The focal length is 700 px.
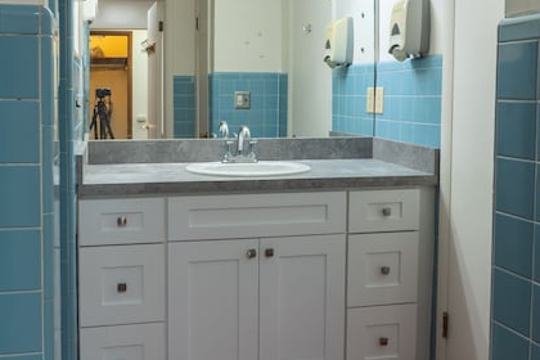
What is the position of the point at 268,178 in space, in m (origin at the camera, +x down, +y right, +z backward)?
(-0.01, -0.01, -2.45)

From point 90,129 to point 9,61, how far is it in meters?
1.61

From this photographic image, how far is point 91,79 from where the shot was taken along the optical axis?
2.79 metres

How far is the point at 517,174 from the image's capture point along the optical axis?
4.25ft

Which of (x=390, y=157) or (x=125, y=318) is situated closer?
(x=125, y=318)

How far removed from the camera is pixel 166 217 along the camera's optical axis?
7.81 feet

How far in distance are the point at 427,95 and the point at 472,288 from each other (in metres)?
0.73

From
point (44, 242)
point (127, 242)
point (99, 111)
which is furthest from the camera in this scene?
point (99, 111)

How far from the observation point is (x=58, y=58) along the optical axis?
1539mm

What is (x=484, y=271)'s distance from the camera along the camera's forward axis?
238 cm

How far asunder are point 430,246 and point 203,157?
985 millimetres

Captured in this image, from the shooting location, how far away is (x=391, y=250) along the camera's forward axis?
8.65 ft

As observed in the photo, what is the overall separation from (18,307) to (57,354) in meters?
0.20

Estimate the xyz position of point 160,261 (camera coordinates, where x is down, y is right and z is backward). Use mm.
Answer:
(276, -373, -2390)

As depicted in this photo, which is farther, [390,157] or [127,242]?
[390,157]

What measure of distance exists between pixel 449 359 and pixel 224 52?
59.3 inches

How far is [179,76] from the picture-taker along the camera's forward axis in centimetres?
291

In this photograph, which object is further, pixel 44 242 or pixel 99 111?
pixel 99 111

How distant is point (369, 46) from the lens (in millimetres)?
3073

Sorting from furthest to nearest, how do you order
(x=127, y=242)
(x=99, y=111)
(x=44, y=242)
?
1. (x=99, y=111)
2. (x=127, y=242)
3. (x=44, y=242)

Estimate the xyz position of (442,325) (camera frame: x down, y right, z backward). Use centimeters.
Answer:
(53, 63, -263)

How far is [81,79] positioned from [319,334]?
130 centimetres

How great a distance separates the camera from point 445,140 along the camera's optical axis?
2567 millimetres
